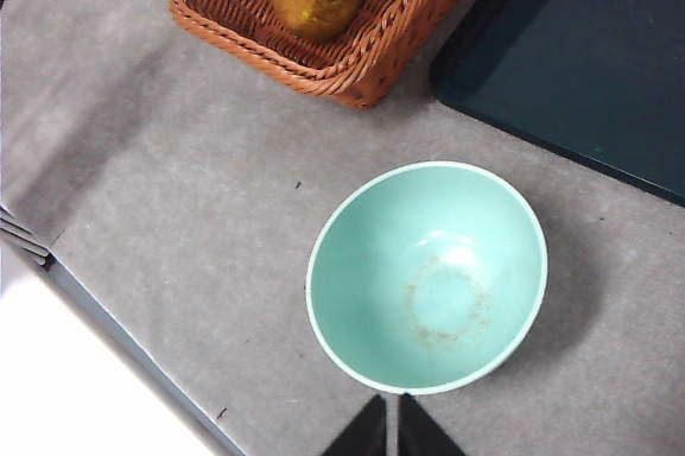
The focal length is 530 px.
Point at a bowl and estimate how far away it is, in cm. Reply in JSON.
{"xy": [425, 276], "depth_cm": 31.1}
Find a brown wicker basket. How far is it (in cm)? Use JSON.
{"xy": [351, 70], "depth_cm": 30.8}
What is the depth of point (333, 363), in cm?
31.6
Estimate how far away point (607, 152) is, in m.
0.30
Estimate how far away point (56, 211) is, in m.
0.44
